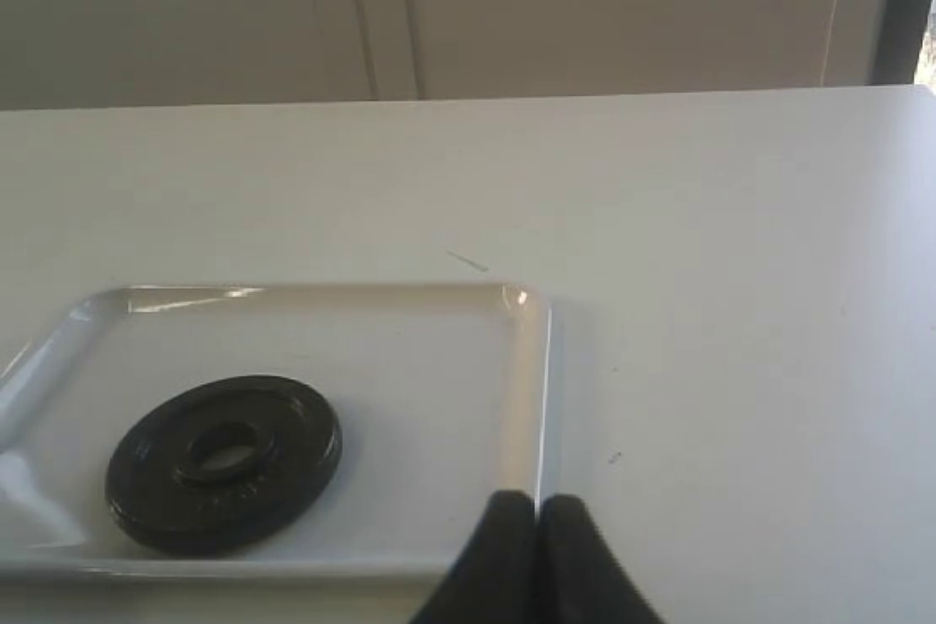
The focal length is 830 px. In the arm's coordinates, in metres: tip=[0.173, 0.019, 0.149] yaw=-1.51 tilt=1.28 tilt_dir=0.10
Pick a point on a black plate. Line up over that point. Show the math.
Black plate: pixel (223, 461)
Going straight down, the gripper lands: below the image
Error right in the image ≈ -0.151 m
Error up in the image ≈ 0.181 m
Image right, in the arm's axes = (cos(yaw), sin(yaw)) = (cos(-1.51), sin(-1.51)) = (0.061, -0.998)
Image up, in the arm's axes = (-sin(yaw), cos(yaw)) = (0.998, 0.061)
Move = error right * image right + error up * image up = -0.151 * (0.061, -0.998) + 0.181 * (0.998, 0.061) = (0.171, 0.162) m
New position = tip + move = (0.173, 0.019) + (0.171, 0.162) = (0.344, 0.181) m
Length of the move = sqrt(0.171^2 + 0.162^2) = 0.236 m
Already lined up (within 0.02 m)? 0.236 >= 0.02, so no
